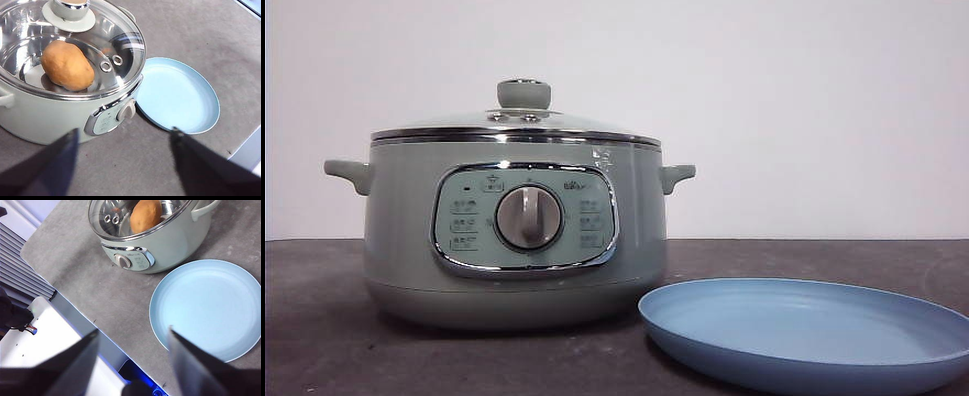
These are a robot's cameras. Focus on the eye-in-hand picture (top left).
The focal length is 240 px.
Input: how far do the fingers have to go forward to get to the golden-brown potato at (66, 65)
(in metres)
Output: 0.237 m
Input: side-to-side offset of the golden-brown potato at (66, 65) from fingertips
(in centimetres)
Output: 9.0 cm left
